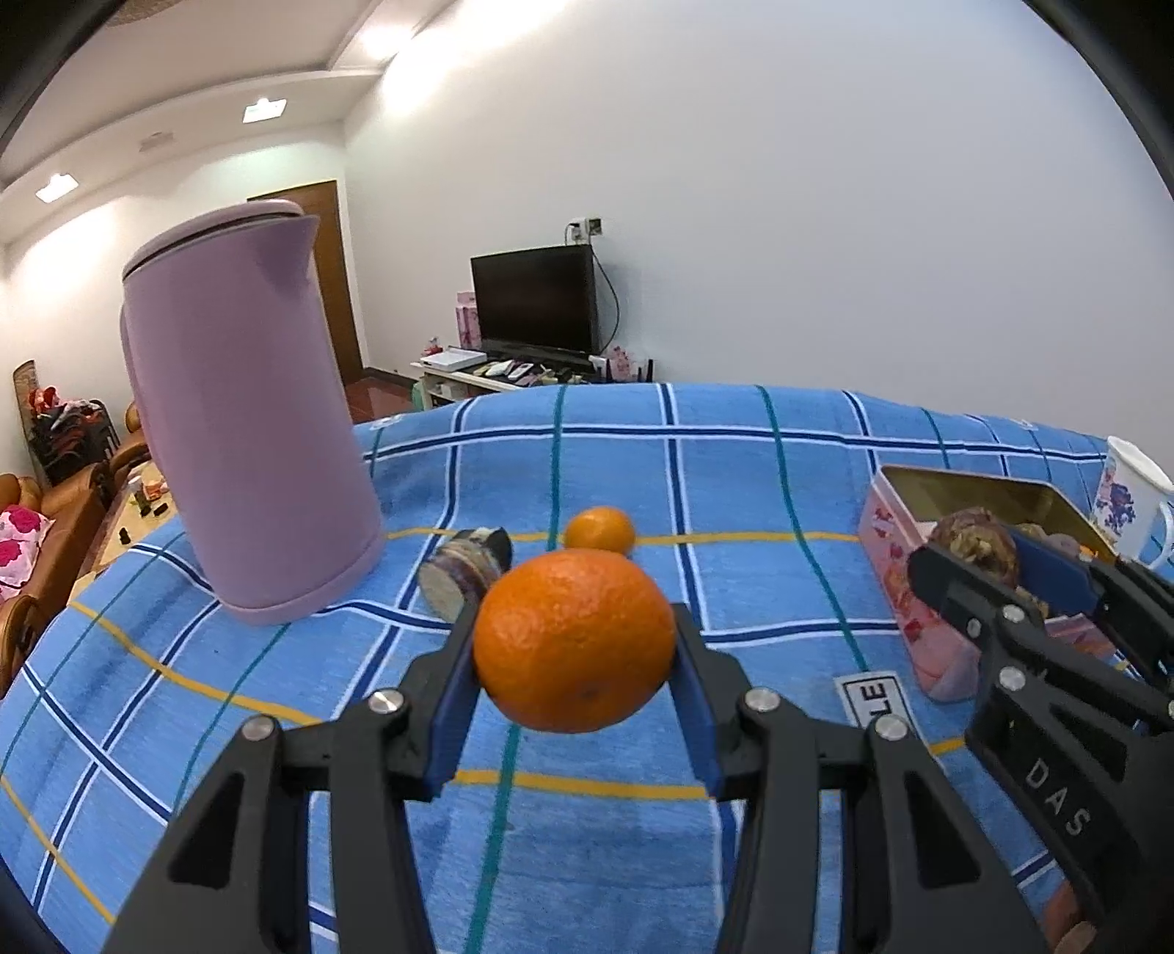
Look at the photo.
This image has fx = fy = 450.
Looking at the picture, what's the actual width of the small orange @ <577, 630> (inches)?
roughly 1.8 in
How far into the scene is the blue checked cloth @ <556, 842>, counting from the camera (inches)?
roughly 4.9 in
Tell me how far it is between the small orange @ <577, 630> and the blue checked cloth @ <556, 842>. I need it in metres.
roughly 0.100 m
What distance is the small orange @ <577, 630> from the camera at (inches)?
roughly 3.4 in
